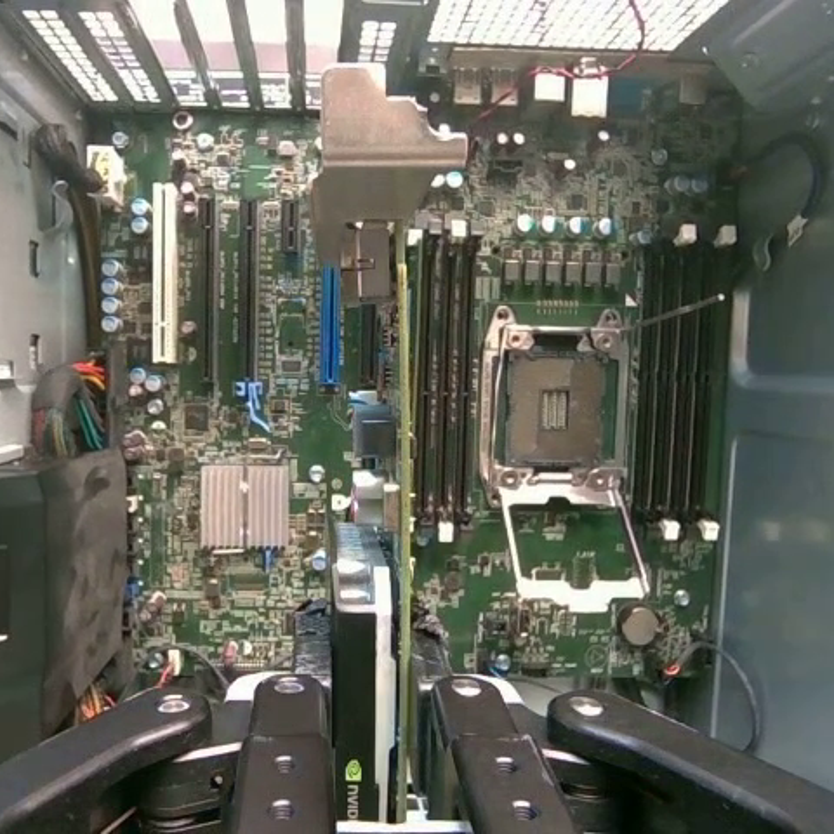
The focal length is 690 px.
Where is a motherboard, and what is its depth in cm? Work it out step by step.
Position in the image: (560, 264)
Opposite edges: (125, 382), (723, 382)
Size in the image = 723 - 125 = 598 px
Real size ≈ 30.6 cm
Depth = focal length * real size / size in the image = 690 * 30.6 / 598 = 35.3 cm
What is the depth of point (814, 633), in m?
0.295
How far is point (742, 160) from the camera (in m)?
0.338
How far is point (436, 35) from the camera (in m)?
0.294
